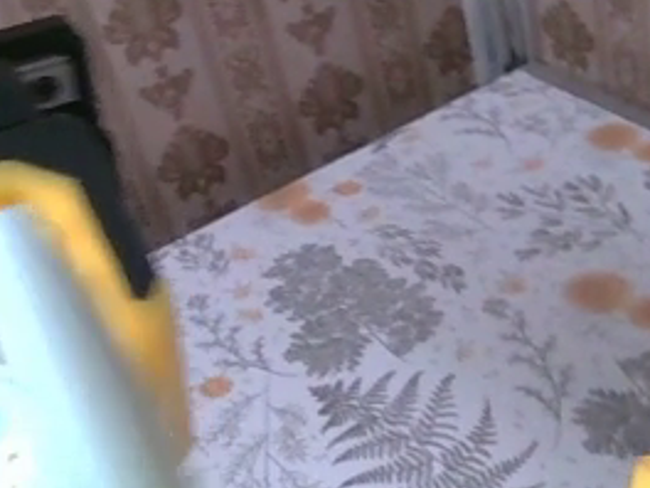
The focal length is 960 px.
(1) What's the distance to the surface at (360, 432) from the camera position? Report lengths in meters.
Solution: About 0.580 meters.
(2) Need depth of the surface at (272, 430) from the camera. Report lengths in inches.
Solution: About 23.6 inches.
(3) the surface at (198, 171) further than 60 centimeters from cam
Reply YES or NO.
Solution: YES.
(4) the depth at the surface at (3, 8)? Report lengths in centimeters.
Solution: About 71.4 centimeters.
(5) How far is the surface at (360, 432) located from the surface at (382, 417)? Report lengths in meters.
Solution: About 0.016 meters.
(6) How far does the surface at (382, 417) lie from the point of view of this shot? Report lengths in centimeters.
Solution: About 58.5 centimeters.
